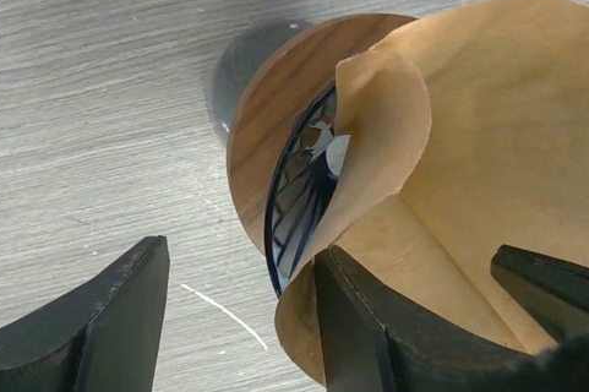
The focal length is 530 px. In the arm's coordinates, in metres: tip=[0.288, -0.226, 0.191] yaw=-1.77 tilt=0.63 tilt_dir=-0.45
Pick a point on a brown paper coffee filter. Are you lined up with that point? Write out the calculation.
Brown paper coffee filter: pixel (543, 174)
Where the gripper would land if it went straight down: (188, 142)
Offset right in the picture ≈ 0.078 m
Offset up in the picture ≈ 0.025 m, after correcting for the viewing angle (in raw pixels, the point is below the landing spot)
Picture right, in the arm's axes = (cos(yaw), sin(yaw)) = (cos(-1.77), sin(-1.77)) = (-0.198, -0.980)
Picture up, in the arm's axes = (-sin(yaw), cos(yaw)) = (0.980, -0.198)
Move = offset right * picture right + offset up * picture up = 0.078 * (-0.198, -0.980) + 0.025 * (0.980, -0.198) = (0.009, -0.081) m
New position = tip + move = (0.288, -0.226) + (0.009, -0.081) = (0.297, -0.307) m
Distance to move = sqrt(0.009^2 + (-0.081)^2) = 0.081 m
Lined up (within 0.02 m)? 0.081 >= 0.02, so no
